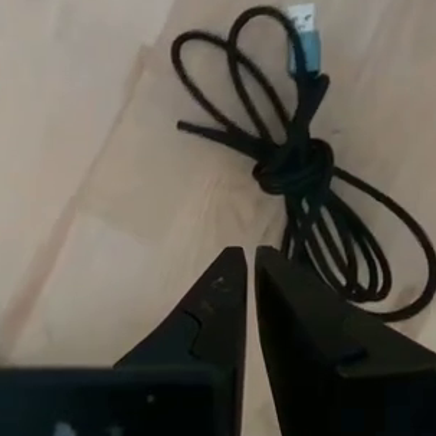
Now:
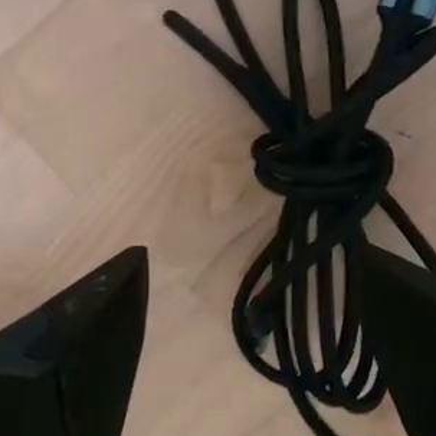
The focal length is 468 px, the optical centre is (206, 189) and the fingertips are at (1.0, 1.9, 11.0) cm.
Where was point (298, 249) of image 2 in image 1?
[302, 219]
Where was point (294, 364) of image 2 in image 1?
[330, 286]
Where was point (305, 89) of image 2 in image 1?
[267, 129]
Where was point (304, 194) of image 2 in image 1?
[292, 189]
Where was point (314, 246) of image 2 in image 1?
[310, 213]
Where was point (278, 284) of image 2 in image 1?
[299, 243]
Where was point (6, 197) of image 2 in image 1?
[114, 266]
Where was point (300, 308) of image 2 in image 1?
[317, 251]
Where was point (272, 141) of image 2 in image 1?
[262, 166]
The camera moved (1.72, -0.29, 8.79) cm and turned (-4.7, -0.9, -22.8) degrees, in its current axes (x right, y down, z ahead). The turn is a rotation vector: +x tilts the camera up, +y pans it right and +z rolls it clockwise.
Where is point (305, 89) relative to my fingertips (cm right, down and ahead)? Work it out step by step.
Match in image 1: (267, 129)
Lens distortion: small
With the camera's turn undone = (267, 129) rotated by (4.7, 0.9, 22.8) degrees = (301, 121)
Shift in y = 121 - 89 = 32 px
Pixels from centre = 121 - 189 = -68 px
Depth = (focal length * move down - pixels from centre * move ahead) / shift = (468 * (-0.29) - (-68) * 8.79) / 32 = (-135.72 - (-597.72)) / 32 = 462 / 32 = 14.4 cm
Right of the camera = (x - centre x) * depth / focal length = (305 - 206) * 14.4 / 468 = 3.0 cm
Down from the camera = (y - centre y) * depth / focal length = (89 - 189) * 14.4 / 468 = -3.1 cm
From the fingertips = (right, down, depth) - fingertips = (3.0, -3.1, 14.4) - (1.0, 1.9, 11.0) = (2.0, -5.0, 3.4) cm
Between the fingers? no
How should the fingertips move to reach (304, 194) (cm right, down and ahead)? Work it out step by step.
Match in image 1: (292, 189)
Lens distortion: small
With the camera's turn undone = (292, 189) rotated by (4.7, 0.9, 22.8) degrees = (300, 186)
Shift in y = 186 - 194 = -8 px, too small to triangulate
Depth by eye: about 13.2 cm
Right of the camera = (x - centre x) * depth / focal length = (304 - 206) * 13.2 / 468 = 2.8 cm
Down from the camera = (y - centre y) * depth / focal length = (194 - 189) * 13.2 / 468 = 0.1 cm
From the fingertips = (right, down, depth) - fingertips = (2.8, 0.1, 13.2) - (1.0, 1.9, 11.0) = (1.8, -1.8, 2.2) cm
Between the fingers? no
